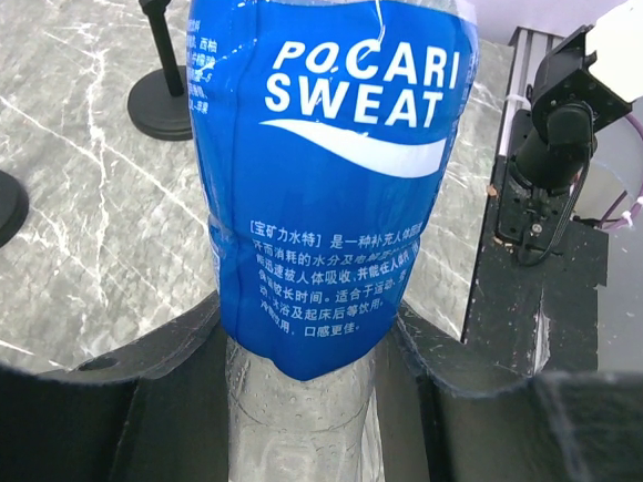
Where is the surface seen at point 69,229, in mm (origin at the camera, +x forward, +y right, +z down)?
(418, -242, -11)

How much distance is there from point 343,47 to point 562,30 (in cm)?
71.1

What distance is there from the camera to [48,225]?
1.373 feet

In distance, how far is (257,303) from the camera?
3.41 inches

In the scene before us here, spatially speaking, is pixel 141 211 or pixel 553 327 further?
pixel 141 211

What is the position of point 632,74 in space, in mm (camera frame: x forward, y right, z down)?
(328, 242, -130)

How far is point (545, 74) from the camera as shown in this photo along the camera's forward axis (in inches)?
14.85

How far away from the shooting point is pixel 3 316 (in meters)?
0.370

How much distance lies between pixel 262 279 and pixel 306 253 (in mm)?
12

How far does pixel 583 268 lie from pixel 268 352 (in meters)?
0.425

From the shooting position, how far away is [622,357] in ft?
1.225

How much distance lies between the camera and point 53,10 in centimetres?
59.8

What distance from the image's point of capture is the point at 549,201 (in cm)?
45.0

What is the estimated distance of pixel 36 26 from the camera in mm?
578

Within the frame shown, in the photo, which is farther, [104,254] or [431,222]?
[431,222]

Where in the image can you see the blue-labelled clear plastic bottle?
(343, 156)

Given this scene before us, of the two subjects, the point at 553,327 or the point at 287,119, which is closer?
the point at 287,119

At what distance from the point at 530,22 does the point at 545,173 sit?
327 mm
